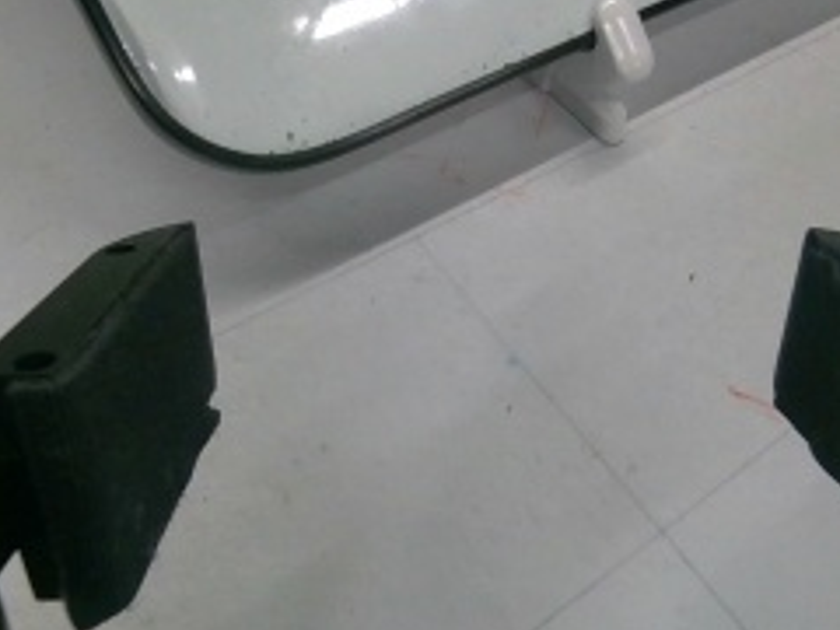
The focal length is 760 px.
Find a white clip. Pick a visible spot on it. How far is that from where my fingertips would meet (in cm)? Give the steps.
Where the fingertips would meet: pixel (485, 310), depth ≈ 10.8 cm
White clip: pixel (589, 78), depth ≈ 20.7 cm
Forward = object depth − fingertip depth = 20.7 − 10.8 = 9.9 cm
Right of the fingertips ≈ 3.3 cm
Down from the fingertips ≈ -6.8 cm
Total distance = √(forward² + right² + down²) = √(9.9² + 3.3² + (-6.8)²) = 12.5 cm
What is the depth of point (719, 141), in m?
0.224
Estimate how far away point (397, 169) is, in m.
0.207
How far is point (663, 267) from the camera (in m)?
0.197
